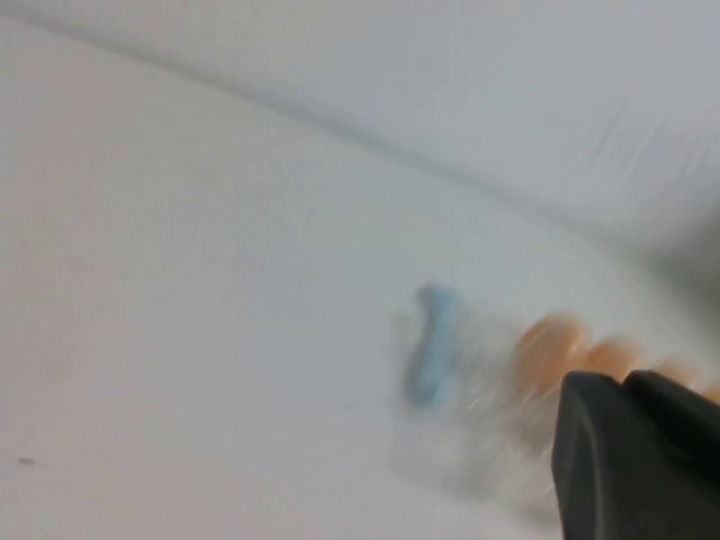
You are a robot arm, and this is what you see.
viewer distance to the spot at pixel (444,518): 33.7 centimetres.
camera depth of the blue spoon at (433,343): 46.4 centimetres.
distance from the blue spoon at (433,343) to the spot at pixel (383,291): 6.0 centimetres.
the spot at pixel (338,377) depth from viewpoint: 39.7 centimetres.
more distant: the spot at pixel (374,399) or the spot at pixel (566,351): The spot at pixel (566,351).
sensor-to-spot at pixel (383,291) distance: 50.0 centimetres.
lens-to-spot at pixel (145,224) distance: 46.2 centimetres.
